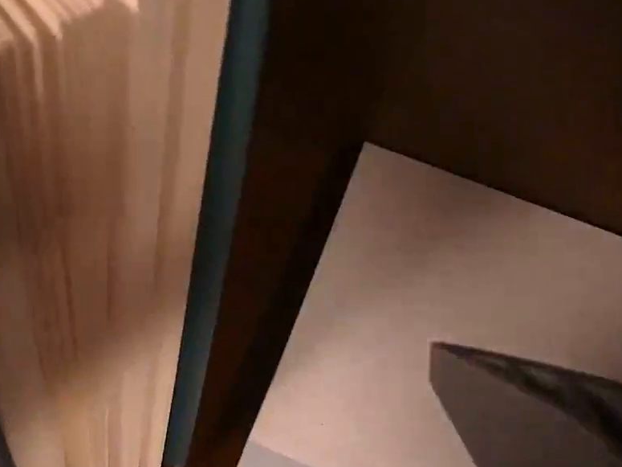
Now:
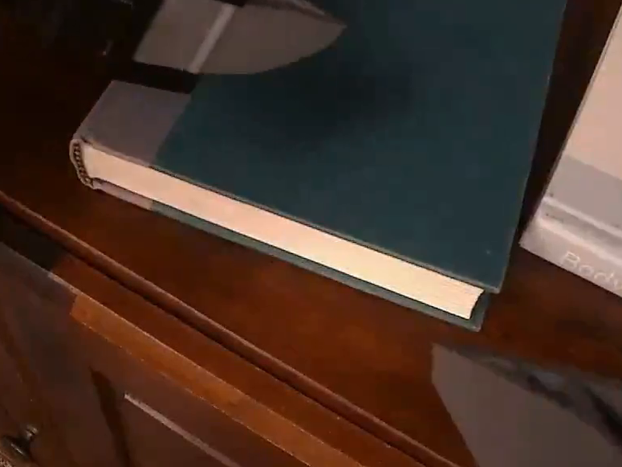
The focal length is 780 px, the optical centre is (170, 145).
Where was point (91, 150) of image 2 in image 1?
out of view
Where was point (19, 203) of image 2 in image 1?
out of view
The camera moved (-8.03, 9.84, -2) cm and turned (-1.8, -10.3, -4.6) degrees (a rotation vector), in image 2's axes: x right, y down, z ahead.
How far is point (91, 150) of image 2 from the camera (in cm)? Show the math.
In image 1: out of view, so can't triangulate
Depth ≈ 29.5 cm
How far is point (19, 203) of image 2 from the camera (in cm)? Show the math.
In image 1: out of view, so can't triangulate
Depth ≈ 31.6 cm
